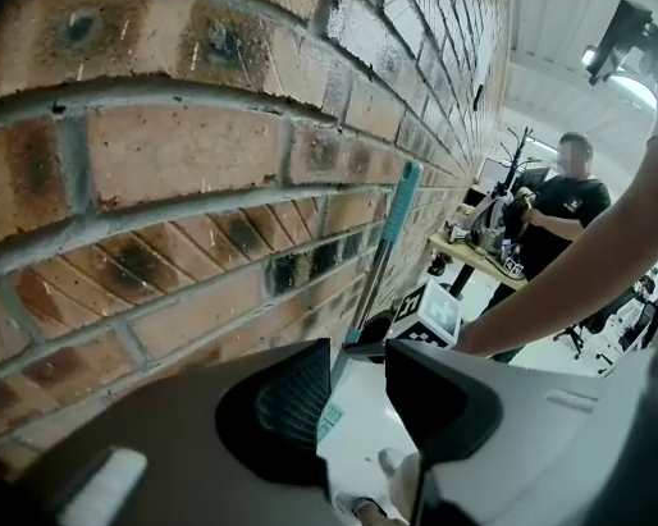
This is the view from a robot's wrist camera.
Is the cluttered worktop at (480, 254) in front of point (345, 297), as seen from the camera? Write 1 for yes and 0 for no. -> 0
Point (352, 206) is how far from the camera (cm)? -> It's 23.8 cm away.
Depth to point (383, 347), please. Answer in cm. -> Close to 27.2 cm.
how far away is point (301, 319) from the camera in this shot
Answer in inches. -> Close to 11.3 in.
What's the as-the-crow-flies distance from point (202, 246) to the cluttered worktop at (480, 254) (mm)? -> It comes to 1156 mm.
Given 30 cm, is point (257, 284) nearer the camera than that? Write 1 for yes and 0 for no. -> 1
